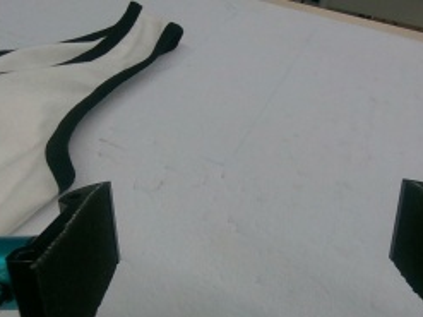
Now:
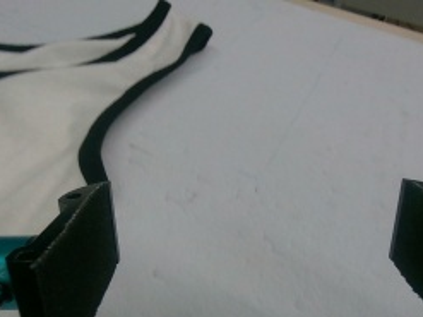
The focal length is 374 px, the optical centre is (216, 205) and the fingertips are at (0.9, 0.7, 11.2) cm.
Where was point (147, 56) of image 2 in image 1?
[118, 55]
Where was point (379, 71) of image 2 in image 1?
[350, 61]
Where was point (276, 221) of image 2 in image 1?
[241, 204]
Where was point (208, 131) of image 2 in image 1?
[176, 123]
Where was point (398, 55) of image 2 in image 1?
[369, 46]
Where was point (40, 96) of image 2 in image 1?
[11, 97]
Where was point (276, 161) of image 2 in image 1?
[243, 149]
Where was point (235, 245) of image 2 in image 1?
[200, 228]
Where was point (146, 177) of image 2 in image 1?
[114, 168]
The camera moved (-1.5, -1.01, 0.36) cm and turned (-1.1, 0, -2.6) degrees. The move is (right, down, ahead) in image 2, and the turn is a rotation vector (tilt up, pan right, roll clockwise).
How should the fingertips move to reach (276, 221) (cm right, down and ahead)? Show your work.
Same point in image 1: (241, 204)
Lens distortion: small
With the camera's turn undone = (241, 204) rotated by (1.1, 0, 2.6) degrees = (241, 198)
Shift in x = 241 − 276 = -35 px
Pixels from centre = 241 − 216 = 25 px
Depth = (focal length × move right − pixels from centre × move ahead) / shift = (374 × (-1.5) − 25 × 0.36) / (-35) = (-561 − 9) / (-35) = -570 / (-35) = 16.3 cm
Right of the camera = (x − centre x) × depth / focal length = (276 − 216) × 16.3 / 374 = 2.6 cm
Down from the camera = (y − centre y) × depth / focal length = (221 − 205) × 16.3 / 374 = 0.7 cm
Offset = (right, down, depth) − fingertips = (2.6, 0.7, 16.3) − (0.9, 0.7, 11.2) = (1.7, 0.0, 5.1) cm
Between the fingers? no
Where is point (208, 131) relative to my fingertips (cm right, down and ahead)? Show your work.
Same point in image 1: (176, 123)
Lens distortion: small
With the camera's turn undone = (176, 123) rotated by (1.1, 0, 2.6) degrees = (180, 114)
Shift in x = 180 − 208 = -28 px
Pixels from centre = 180 − 216 = -36 px
Depth = (focal length × move right − pixels from centre × move ahead) / shift = (374 × (-1.5) − (-36) × 0.36) / (-28) = (-561 − (-12.96)) / (-28) = -548.04 / (-28) = 19.6 cm
Right of the camera = (x − centre x) × depth / focal length = (208 − 216) × 19.6 / 374 = -0.4 cm
Down from the camera = (y − centre y) × depth / focal length = (131 − 205) × 19.6 / 374 = -3.9 cm
Offset = (right, down, depth) − fingertips = (-0.4, -3.9, 19.6) − (0.9, 0.7, 11.2) = (-1.3, -4.6, 8.4) cm
Between the fingers? no
